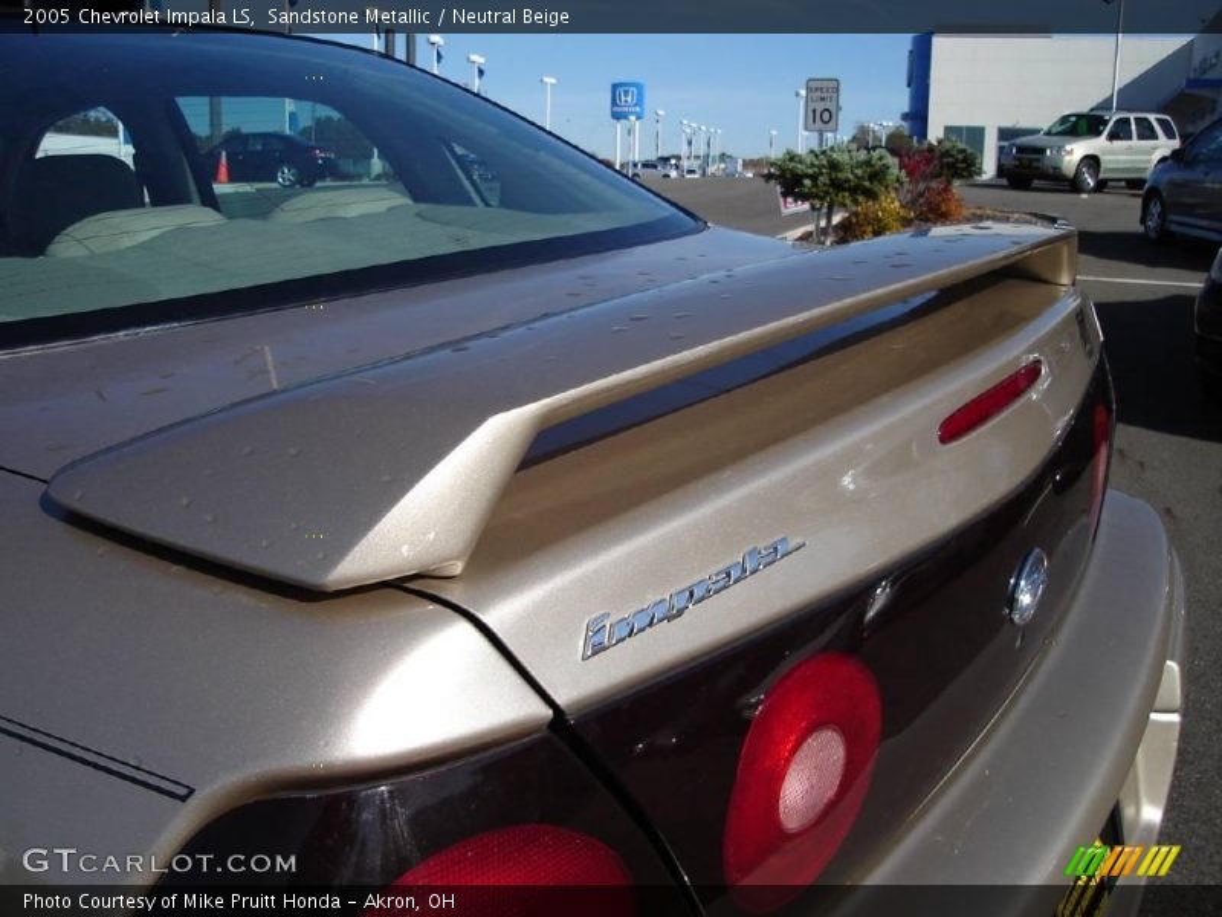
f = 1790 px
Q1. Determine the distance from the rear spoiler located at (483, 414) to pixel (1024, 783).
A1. 80.5 centimetres

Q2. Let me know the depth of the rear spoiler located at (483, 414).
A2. 152.3 centimetres

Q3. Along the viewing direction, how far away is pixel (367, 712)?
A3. 143.0 centimetres

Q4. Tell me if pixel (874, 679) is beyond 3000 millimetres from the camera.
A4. no

